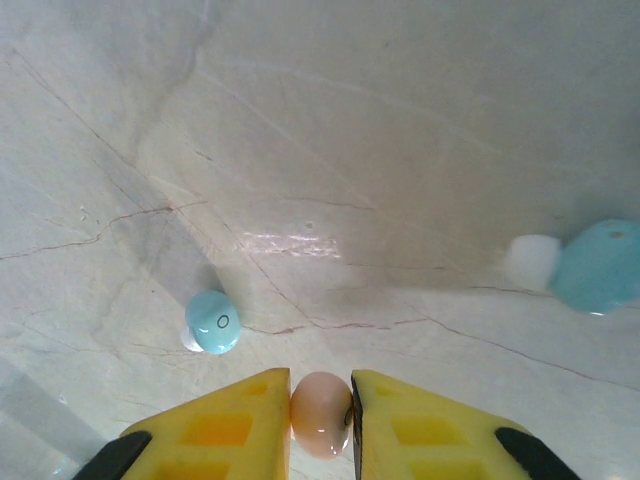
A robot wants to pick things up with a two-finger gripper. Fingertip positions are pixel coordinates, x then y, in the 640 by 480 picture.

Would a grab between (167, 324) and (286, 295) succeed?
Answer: Yes

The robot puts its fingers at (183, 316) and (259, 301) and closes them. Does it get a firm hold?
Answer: Yes

